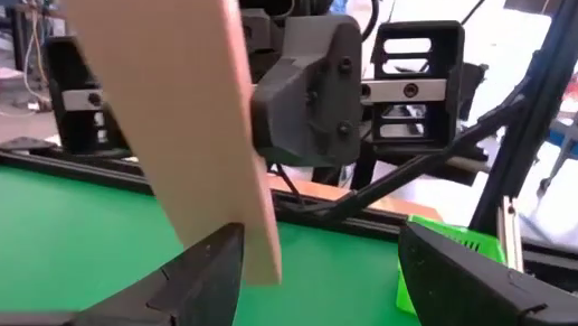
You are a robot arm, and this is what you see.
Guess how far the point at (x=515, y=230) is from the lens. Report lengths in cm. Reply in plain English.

Roughly 47.2 cm from the viewpoint.

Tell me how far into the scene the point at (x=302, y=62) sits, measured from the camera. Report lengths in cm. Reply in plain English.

Close to 12.6 cm.

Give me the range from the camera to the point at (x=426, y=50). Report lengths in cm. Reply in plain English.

Depth: 16.7 cm.

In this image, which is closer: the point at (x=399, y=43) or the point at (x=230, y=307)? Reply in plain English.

Looks like the point at (x=230, y=307).

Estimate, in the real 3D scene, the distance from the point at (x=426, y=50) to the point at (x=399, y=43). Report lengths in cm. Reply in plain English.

Around 1.3 cm.

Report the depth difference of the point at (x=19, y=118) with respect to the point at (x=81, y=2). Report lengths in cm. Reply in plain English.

My estimate is 301.5 cm.

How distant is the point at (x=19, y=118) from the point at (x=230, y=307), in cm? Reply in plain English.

~380.7 cm

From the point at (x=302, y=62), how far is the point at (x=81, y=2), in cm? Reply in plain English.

Somewhere around 7.1 cm.

